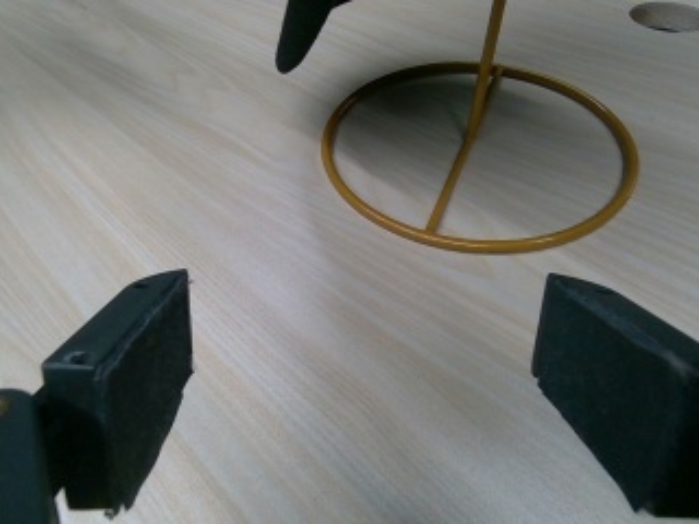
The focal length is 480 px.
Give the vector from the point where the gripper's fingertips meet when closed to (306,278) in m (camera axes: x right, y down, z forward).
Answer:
(-0.020, 0.001, 0.093)

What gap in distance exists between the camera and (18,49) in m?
0.37

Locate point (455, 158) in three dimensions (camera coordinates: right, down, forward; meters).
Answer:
(0.056, -0.055, 0.256)

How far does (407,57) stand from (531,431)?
0.26 metres

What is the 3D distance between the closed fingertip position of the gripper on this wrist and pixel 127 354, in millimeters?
58

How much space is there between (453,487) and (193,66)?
1.026 ft

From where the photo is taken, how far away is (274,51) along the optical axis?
1.114 ft

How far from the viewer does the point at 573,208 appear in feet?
0.75

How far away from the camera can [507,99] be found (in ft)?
0.95

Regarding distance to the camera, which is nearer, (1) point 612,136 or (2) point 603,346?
(2) point 603,346

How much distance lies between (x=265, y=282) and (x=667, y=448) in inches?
6.29

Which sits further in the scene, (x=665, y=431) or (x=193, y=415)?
(x=193, y=415)

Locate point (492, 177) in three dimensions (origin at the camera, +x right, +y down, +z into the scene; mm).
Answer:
(72, -42, 245)

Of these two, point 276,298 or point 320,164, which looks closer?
point 276,298

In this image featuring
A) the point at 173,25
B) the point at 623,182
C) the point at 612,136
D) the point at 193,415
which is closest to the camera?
the point at 193,415

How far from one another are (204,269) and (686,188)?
9.10 inches

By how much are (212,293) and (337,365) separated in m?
0.06

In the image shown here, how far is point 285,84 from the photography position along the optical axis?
0.31 meters

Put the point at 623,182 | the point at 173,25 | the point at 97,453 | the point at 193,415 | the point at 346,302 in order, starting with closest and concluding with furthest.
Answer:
the point at 97,453 → the point at 193,415 → the point at 346,302 → the point at 623,182 → the point at 173,25

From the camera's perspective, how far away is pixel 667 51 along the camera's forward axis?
319 millimetres

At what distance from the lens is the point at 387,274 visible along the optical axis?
207 mm

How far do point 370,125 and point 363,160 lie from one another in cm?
3.2

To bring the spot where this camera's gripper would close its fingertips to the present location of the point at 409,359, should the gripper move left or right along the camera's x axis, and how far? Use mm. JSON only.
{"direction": "right", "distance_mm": 21}

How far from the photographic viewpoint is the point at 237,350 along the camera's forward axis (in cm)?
18.4

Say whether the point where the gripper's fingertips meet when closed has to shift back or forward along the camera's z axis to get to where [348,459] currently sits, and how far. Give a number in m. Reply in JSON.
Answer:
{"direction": "forward", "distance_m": 0.044}

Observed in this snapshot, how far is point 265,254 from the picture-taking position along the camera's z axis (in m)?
0.22

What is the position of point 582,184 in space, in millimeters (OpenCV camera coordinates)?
(113, -38, 240)
